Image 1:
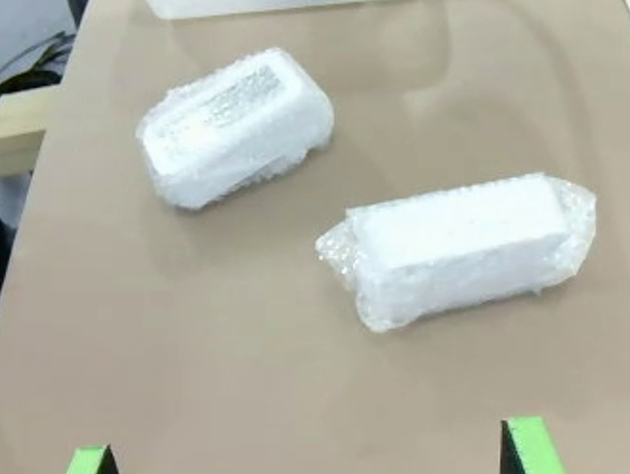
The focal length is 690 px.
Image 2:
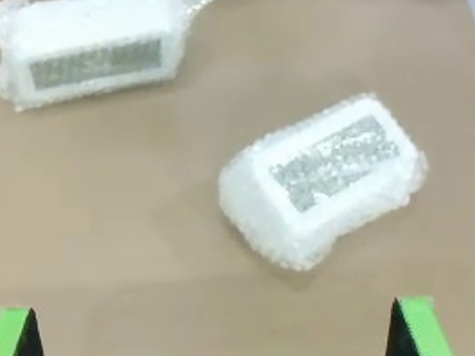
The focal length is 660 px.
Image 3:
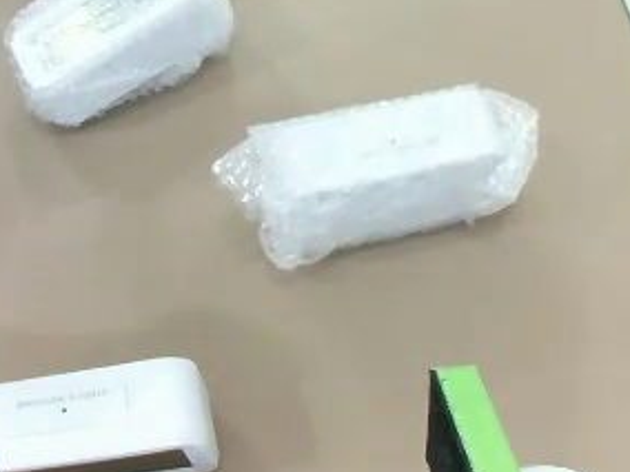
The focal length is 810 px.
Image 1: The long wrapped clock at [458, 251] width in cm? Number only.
8.1

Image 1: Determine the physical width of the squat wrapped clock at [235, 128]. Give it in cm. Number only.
10.1

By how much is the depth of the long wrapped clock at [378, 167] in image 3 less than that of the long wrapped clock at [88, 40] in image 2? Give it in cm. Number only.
6.7

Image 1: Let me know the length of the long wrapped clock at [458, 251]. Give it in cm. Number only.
16.8

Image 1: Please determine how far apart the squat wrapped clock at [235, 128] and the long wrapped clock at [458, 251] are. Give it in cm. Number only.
20.5

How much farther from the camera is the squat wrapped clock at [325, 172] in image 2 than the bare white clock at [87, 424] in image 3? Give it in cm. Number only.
8.2

